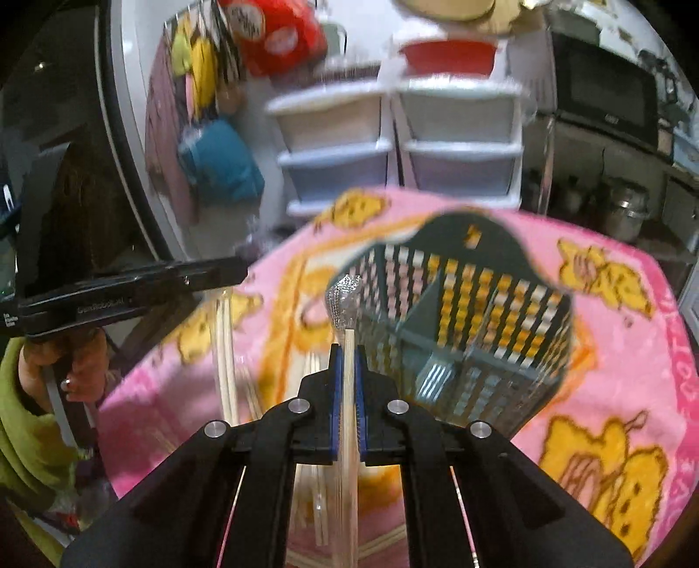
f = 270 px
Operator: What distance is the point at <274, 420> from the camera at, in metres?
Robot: 0.070
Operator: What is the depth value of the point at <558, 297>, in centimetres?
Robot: 15.3
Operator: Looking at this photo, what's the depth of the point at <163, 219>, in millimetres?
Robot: 1165
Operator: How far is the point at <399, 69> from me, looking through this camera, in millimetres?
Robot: 687
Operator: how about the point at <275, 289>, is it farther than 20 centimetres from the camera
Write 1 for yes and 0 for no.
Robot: 1
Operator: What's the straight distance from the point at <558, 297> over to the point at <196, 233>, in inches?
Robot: 57.7
